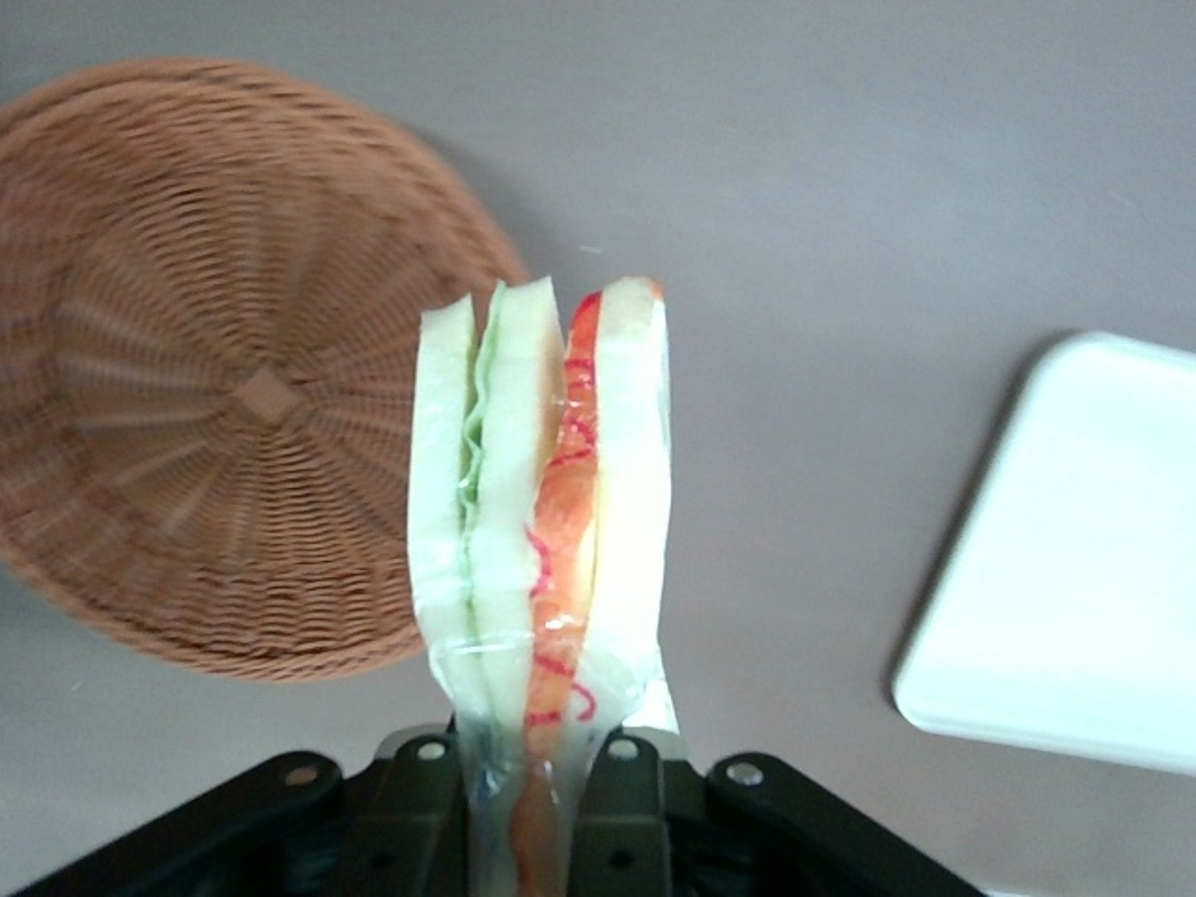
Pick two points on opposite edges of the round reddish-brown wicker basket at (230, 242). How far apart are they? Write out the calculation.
Real size ≈ 28.9 cm
Edge pixels: (262, 70), (262, 677)
Size in the image = 677 - 70 = 607 px
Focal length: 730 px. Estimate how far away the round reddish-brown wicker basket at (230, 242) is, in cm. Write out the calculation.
Depth = focal length · real size / size in the image = 730 · 28.9 / 607 = 34.8 cm
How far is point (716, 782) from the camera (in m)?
0.11
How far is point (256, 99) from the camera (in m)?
0.28
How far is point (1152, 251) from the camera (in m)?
0.38
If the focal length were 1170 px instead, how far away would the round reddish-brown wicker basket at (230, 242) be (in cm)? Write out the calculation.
Depth = focal length · real size / size in the image = 1170 · 28.9 / 607 = 55.7 cm
